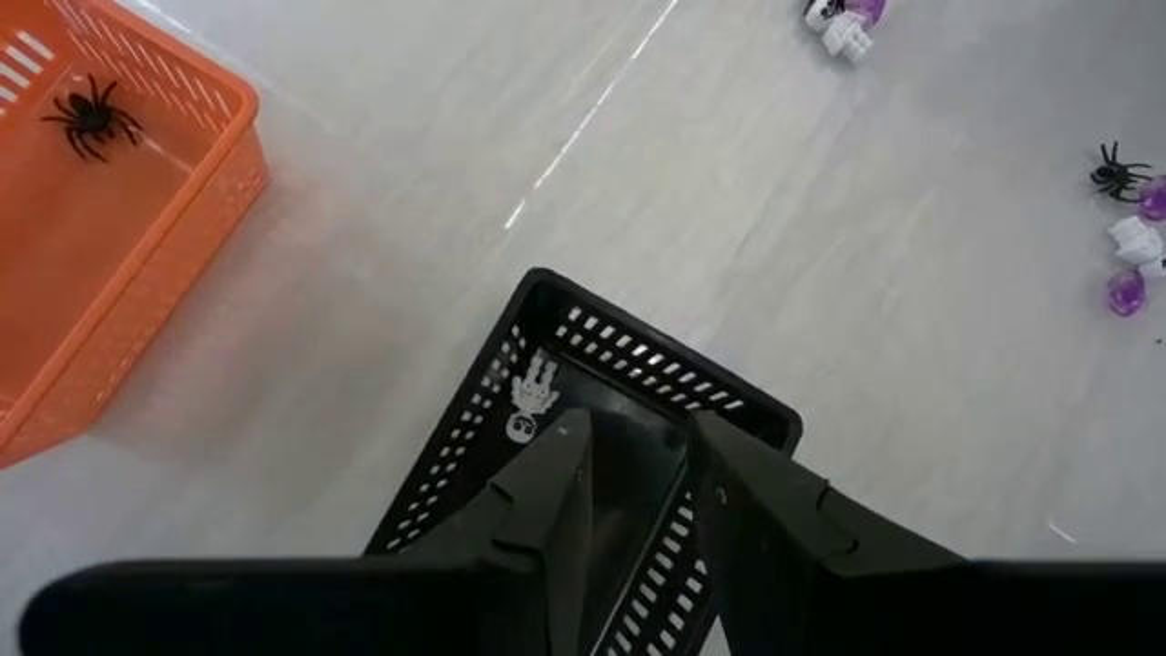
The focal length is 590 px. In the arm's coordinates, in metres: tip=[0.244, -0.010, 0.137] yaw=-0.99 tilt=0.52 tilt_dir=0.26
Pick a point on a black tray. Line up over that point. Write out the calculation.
Black tray: at (602, 361)
Going straight down, the gripper lands at: (554, 426)
Offset right in the picture ~ 0.018 m
Offset up in the picture ~ 0.026 m
Picture right, in the arm's axes = (cos(yaw), sin(yaw)) = (cos(-0.99), sin(-0.99)) = (0.549, -0.836)
Picture up, in the arm's axes = (-sin(yaw), cos(yaw)) = (0.836, 0.549)
Move = offset right * picture right + offset up * picture up = 0.018 * (0.549, -0.836) + 0.026 * (0.836, 0.549) = (0.032, -0.001) m
Target = tip + move = (0.244, -0.010) + (0.032, -0.001) = (0.276, -0.011) m
Distance to move = sqrt(0.032**2 + (-0.001)**2) = 0.032 m
Already lined up (within 0.02 m)? 0.032 >= 0.02, so no
